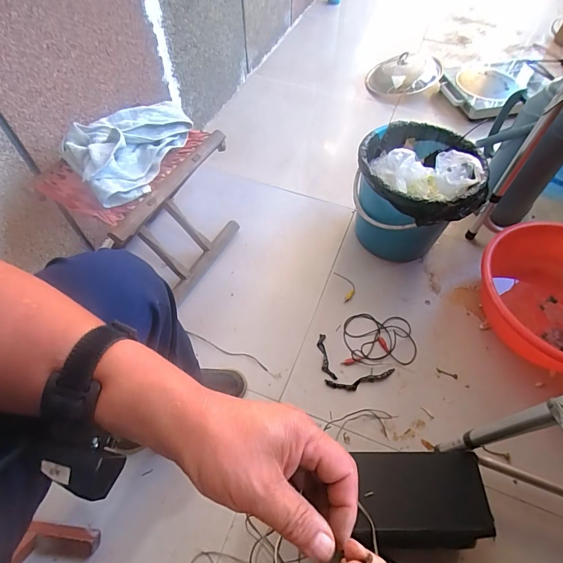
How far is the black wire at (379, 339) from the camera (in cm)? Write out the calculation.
Edges: (343, 339), (414, 339)
Actual size ≈ 16.1 cm
Apparent size = 414 - 343 = 71 px
Focal length ≈ 360 px
Depth = focal length * actual size / apparent size = 360 * 16.1 / 71 = 81.6 cm
